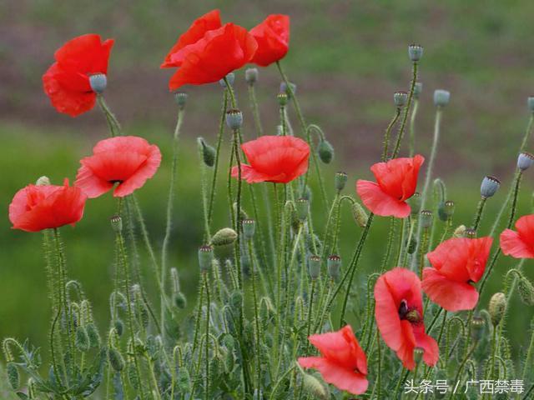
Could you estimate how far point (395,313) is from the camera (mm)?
995 mm
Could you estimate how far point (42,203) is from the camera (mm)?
1077 mm
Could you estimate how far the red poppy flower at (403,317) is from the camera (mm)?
1011 mm
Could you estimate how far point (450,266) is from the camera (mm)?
1010 mm
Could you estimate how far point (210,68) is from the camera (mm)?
1130 mm
